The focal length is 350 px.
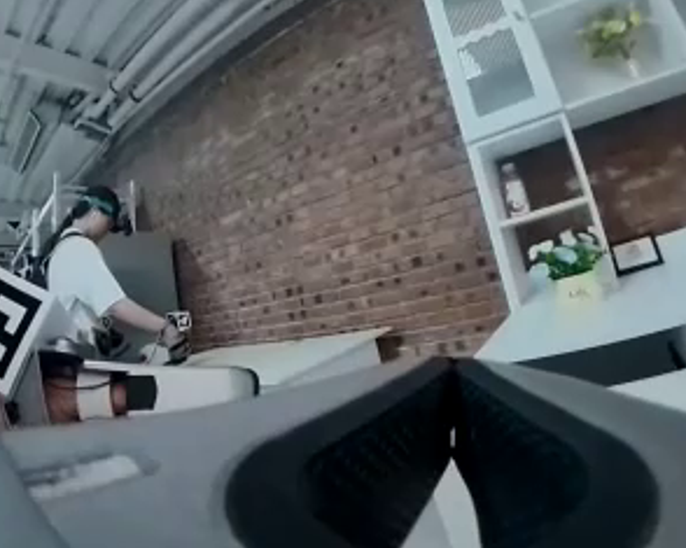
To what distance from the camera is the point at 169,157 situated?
2.47 m

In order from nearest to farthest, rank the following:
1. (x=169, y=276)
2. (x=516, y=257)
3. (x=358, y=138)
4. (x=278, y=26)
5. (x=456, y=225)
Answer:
(x=516, y=257) → (x=456, y=225) → (x=358, y=138) → (x=278, y=26) → (x=169, y=276)

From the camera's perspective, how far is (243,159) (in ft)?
6.44

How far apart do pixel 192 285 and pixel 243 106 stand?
1156 mm

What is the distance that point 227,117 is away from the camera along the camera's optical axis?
2.05 metres

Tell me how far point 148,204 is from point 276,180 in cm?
144.7

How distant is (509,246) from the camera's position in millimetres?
963

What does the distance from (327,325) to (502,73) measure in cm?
129.3

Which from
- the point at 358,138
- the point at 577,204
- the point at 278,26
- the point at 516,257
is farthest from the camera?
the point at 278,26

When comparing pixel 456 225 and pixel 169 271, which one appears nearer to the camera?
pixel 456 225

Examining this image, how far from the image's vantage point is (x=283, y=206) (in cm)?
179.6

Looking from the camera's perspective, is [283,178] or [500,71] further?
[283,178]

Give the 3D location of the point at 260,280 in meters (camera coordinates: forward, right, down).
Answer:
(1.943, -0.433, 0.042)

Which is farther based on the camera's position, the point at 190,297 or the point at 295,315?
the point at 190,297

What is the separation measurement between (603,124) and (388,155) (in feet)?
2.85

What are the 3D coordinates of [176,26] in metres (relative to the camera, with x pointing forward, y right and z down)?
(1.710, -1.046, -1.304)

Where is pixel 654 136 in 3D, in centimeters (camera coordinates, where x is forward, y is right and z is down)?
(79.4, 101.3, -41.3)

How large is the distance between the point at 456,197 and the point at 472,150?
0.37 m

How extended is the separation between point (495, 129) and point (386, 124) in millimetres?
660

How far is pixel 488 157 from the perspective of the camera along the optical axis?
0.97 m

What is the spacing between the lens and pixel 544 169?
3.378 feet

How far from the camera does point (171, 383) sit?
22.5cm

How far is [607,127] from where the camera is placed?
884 mm
